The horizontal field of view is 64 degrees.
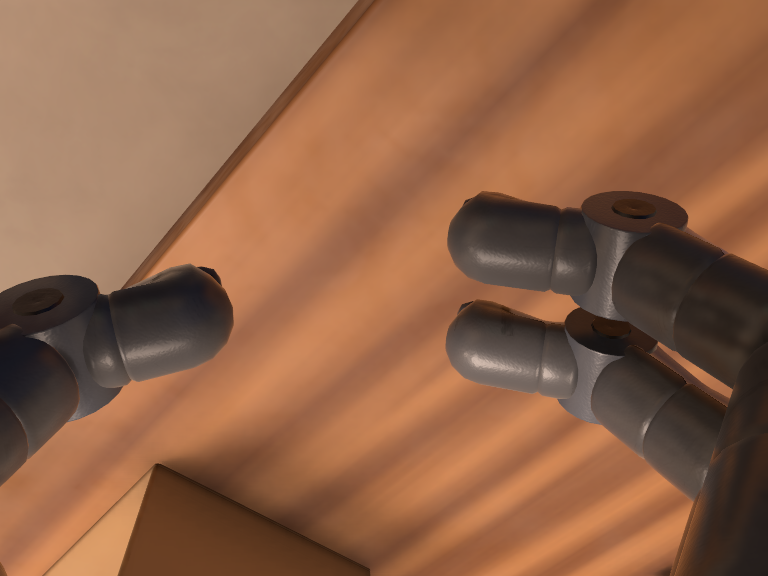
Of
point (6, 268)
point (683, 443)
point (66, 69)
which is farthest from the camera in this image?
point (6, 268)

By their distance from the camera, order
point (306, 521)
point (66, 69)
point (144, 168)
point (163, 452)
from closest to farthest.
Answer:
point (163, 452), point (306, 521), point (66, 69), point (144, 168)

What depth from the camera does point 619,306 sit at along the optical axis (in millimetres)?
94

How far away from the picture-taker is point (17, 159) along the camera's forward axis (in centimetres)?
97.7

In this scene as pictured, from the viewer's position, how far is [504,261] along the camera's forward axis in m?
0.10

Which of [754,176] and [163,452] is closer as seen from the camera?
[754,176]

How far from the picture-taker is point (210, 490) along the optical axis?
282 millimetres

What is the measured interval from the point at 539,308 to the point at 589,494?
120 millimetres

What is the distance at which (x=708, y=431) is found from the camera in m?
0.09

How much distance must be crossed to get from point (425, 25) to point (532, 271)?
115mm

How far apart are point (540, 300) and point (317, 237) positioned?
91 millimetres

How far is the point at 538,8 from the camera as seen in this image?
7.21 inches

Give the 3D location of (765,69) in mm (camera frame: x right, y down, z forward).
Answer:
(124, -71, 197)

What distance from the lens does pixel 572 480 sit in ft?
0.97

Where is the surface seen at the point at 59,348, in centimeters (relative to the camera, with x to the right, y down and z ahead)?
(-5.0, 0.9, 9.5)

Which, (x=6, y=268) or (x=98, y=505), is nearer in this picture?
(x=98, y=505)

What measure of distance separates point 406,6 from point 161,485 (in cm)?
21.6

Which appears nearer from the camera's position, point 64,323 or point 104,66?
point 64,323

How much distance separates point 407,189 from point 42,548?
0.25 meters

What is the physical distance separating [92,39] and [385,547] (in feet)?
2.87

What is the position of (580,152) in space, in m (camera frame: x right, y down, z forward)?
(0.067, -0.046, 0.208)

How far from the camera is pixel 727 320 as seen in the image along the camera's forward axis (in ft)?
0.26

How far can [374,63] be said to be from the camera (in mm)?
188
